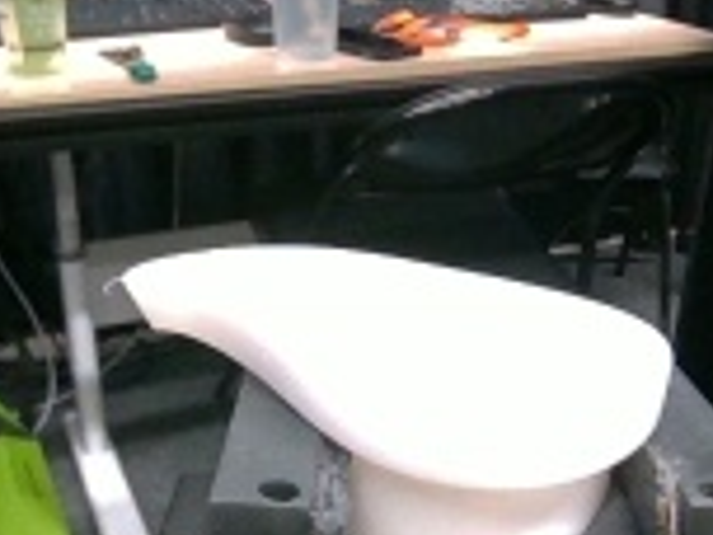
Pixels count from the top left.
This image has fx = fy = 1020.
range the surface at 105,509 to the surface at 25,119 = 82.2 centimetres
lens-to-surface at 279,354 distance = 9.4 centimetres
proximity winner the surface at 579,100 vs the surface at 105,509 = the surface at 579,100
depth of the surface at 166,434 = 190.8 centimetres
